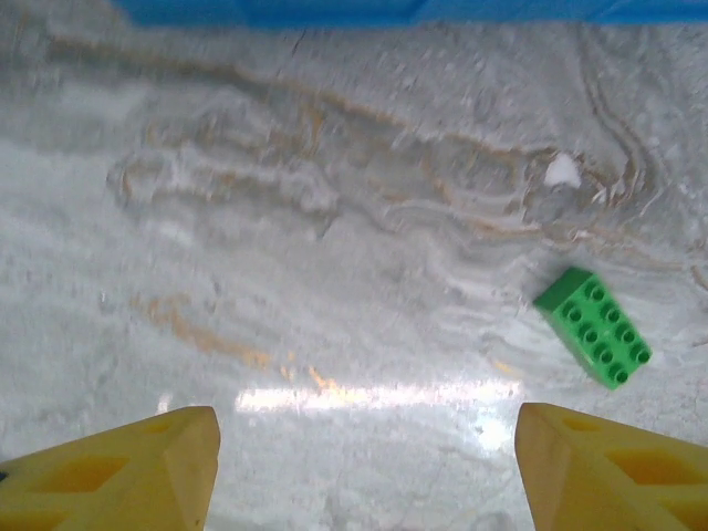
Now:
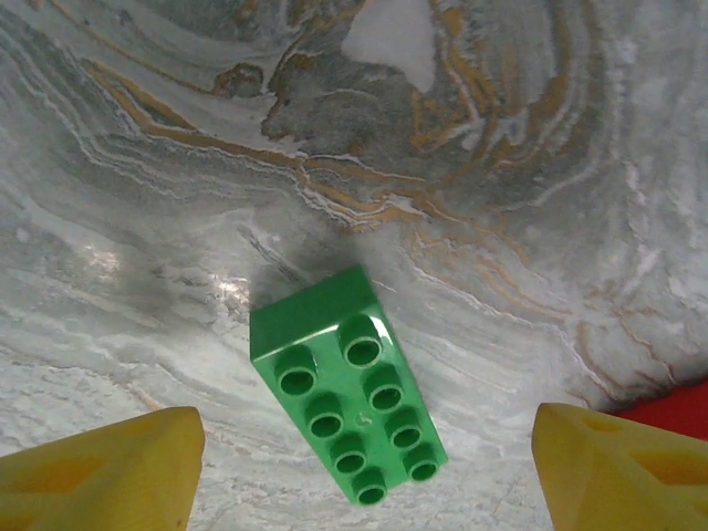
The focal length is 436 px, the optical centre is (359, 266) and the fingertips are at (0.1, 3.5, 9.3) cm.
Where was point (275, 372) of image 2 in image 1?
[563, 315]
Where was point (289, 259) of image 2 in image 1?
[543, 272]
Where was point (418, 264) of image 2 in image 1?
[599, 259]
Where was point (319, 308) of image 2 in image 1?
[568, 284]
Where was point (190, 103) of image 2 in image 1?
[497, 220]
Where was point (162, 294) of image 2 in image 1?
[496, 303]
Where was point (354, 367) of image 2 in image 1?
[596, 303]
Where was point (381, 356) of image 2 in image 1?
[606, 295]
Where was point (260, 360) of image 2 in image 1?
[555, 312]
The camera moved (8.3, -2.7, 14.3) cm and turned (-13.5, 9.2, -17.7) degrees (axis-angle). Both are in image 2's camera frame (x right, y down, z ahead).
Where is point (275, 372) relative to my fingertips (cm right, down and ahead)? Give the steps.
Same point in image 1: (563, 315)
Lens distortion: small
Without the rotation = (563, 315) rotated by (13.5, -9.2, 17.7) degrees = (474, 259)
Parallax in x = 474 - 275 = 199 px
Pixels from centre = 474 - 359 = 115 px
Depth = (focal length * move right - pixels from centre * move ahead) / parallax = (436 * 8.3 - 115 * 14.3) / 199 = (3618.8 - 1644.5) / 199 = 1974.3 / 199 = 9.9 cm
Right of the camera = (x - centre x) * depth / focal length = (275 - 359) * 9.9 / 436 = -1.9 cm
Down from the camera = (y - centre y) * depth / focal length = (372 - 266) * 9.9 / 436 = 2.4 cm
From the fingertips = (right, down, depth) - fingertips = (-1.9, 2.4, 9.9) - (0.1, 3.5, 9.3) = (-2.0, -1.1, 0.6) cm
Would the fingertips close on that exact spot? maybe
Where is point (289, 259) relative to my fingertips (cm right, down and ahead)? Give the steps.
Same point in image 1: (543, 272)
Lens distortion: small
Without the rotation = (543, 272) rotated by (13.5, -9.2, 17.7) degrees = (473, 215)
Parallax in x = 473 - 289 = 184 px
Pixels from centre = 473 - 359 = 114 px
Depth = (focal length * move right - pixels from centre * move ahead) / parallax = (436 * 8.3 - 114 * 14.3) / 184 = (3618.8 - 1630.2) / 184 = 1988.6 / 184 = 10.8 cm
Right of the camera = (x - centre x) * depth / focal length = (289 - 359) * 10.8 / 436 = -1.7 cm
Down from the camera = (y - centre y) * depth / focal length = (259 - 266) * 10.8 / 436 = -0.2 cm
From the fingertips = (right, down, depth) - fingertips = (-1.7, -0.2, 10.8) - (0.1, 3.5, 9.3) = (-1.8, -3.7, 1.5) cm
Would the fingertips close on that exact spot? no
